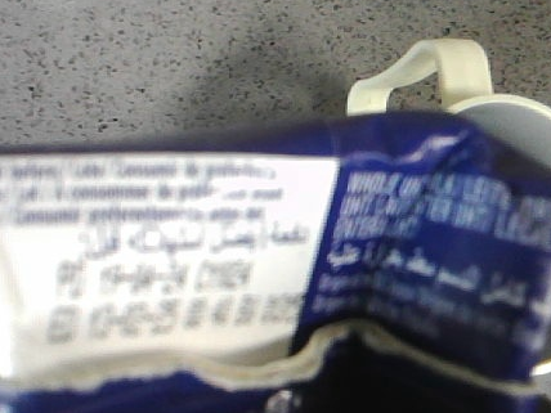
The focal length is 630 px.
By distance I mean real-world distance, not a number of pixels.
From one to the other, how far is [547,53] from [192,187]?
0.30 m

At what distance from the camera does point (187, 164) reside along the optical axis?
6.0 cm

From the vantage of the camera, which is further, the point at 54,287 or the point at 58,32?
the point at 58,32

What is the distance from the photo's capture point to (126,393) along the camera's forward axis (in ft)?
0.22

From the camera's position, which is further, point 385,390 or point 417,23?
point 417,23

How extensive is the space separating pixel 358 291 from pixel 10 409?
4.1 centimetres

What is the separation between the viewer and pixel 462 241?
2.83 inches

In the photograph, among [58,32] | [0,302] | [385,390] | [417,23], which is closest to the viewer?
[0,302]

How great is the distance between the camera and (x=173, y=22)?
0.902ft

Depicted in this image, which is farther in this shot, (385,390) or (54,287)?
(385,390)

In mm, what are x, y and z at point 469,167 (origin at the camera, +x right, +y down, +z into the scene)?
(22, -4, 71)

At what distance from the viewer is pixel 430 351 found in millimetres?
75

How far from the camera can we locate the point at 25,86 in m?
0.26

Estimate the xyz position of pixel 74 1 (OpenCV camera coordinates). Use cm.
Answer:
(-8.6, -8.8, 26.5)

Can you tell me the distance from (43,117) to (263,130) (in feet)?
0.71

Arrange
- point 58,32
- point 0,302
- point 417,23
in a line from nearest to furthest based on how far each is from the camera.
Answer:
point 0,302, point 58,32, point 417,23

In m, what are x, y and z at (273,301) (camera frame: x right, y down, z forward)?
(0.000, 0.011, 0.071)

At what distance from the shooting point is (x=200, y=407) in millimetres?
71

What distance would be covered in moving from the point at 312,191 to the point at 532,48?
0.949 ft

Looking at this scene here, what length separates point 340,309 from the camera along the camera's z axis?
78 mm

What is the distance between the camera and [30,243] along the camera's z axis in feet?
0.19

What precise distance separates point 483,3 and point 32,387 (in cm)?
30.5

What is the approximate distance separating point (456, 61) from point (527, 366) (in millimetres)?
163
